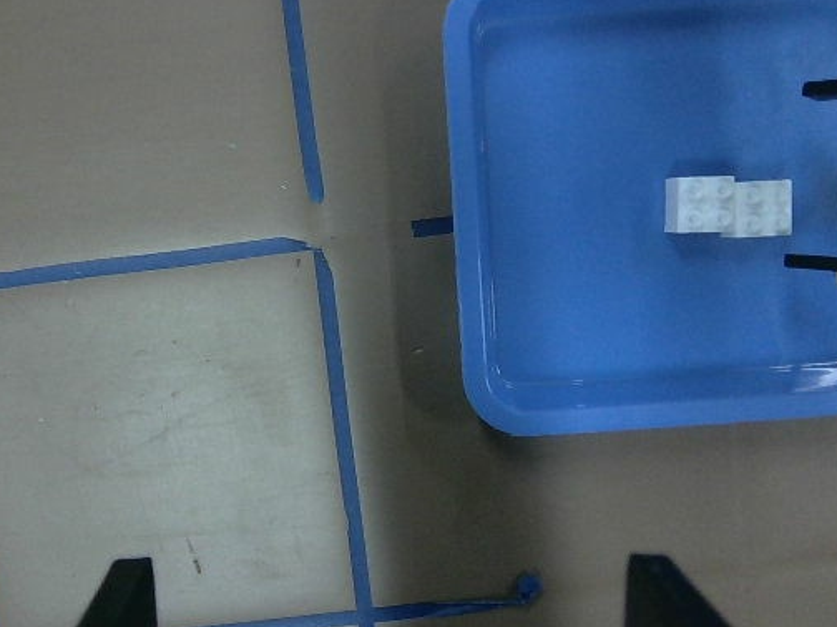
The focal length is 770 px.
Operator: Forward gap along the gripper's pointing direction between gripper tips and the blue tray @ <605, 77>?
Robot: 31.0 centimetres
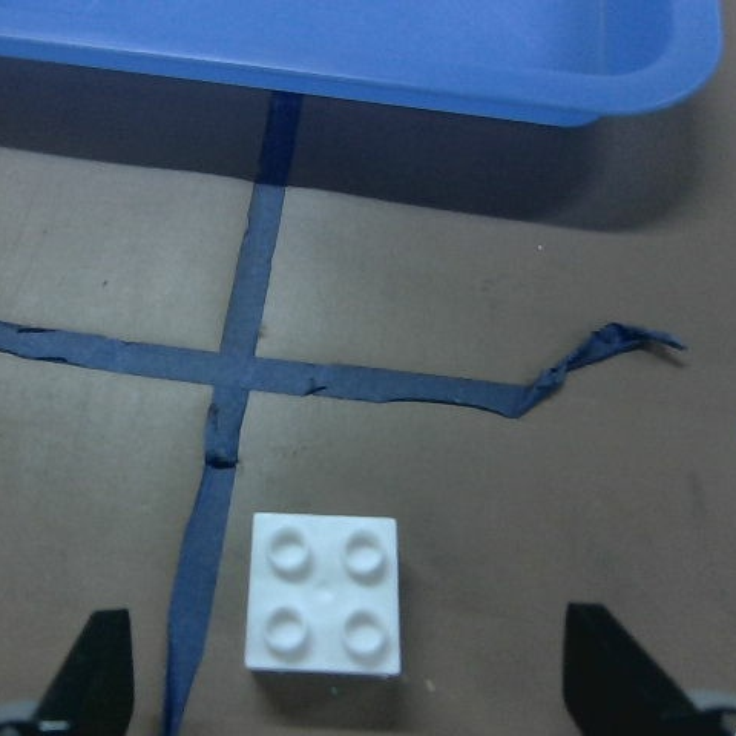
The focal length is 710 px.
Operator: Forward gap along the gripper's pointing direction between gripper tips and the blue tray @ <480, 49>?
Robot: 9.8 centimetres
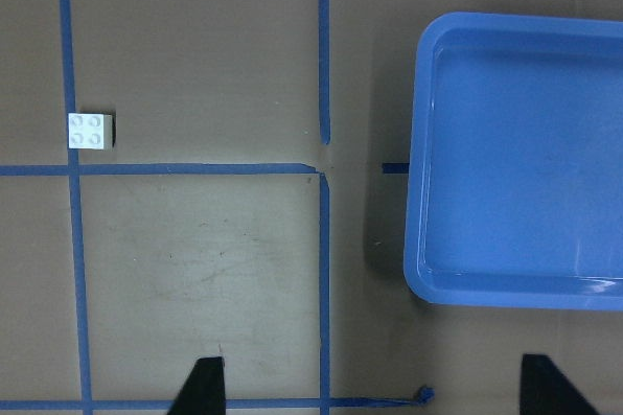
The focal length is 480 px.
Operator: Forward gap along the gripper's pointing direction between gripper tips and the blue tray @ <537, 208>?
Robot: 31.8 centimetres
